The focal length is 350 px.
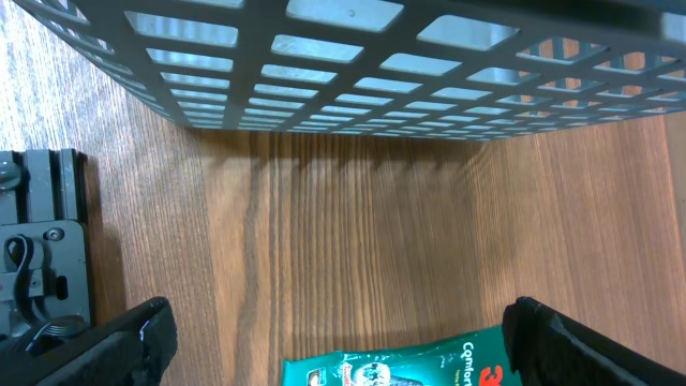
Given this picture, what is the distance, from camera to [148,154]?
0.909ft

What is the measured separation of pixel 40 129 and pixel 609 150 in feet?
2.075

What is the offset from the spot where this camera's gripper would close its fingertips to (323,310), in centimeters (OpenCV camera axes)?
(-1.8, 7.2, 22.2)

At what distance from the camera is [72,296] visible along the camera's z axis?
22.8cm

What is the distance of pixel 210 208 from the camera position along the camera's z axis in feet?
0.953

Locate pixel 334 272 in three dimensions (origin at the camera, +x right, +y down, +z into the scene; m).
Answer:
(-0.008, 0.073, 0.324)

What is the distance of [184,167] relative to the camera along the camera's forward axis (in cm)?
28.6

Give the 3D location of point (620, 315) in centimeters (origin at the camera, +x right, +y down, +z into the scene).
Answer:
(36.9, 16.2, 45.9)

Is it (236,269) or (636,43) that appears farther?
(236,269)

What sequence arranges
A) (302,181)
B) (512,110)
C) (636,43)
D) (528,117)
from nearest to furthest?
(636,43) < (512,110) < (528,117) < (302,181)

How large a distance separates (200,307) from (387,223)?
183 millimetres

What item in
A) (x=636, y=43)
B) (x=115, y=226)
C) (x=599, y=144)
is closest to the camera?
(x=636, y=43)

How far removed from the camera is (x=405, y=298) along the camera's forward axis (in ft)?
1.140

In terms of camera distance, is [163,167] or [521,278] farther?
[521,278]

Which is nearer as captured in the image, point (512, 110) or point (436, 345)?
point (512, 110)

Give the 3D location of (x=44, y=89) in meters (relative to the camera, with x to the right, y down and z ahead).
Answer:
(-0.223, -0.078, 0.256)

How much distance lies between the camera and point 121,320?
0.076m

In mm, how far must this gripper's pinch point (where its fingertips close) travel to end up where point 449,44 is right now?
88

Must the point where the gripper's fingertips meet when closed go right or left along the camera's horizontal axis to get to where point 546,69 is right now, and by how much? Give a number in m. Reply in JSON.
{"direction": "right", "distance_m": 0.078}

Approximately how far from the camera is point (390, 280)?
1.126ft

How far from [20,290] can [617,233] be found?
2.073ft

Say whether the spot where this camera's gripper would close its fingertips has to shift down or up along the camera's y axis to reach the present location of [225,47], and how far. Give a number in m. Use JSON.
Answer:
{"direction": "up", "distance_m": 0.080}

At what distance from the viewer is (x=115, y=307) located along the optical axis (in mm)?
261

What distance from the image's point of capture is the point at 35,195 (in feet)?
0.768

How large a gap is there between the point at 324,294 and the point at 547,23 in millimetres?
274

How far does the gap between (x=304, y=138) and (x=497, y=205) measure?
235mm

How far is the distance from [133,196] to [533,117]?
295 millimetres
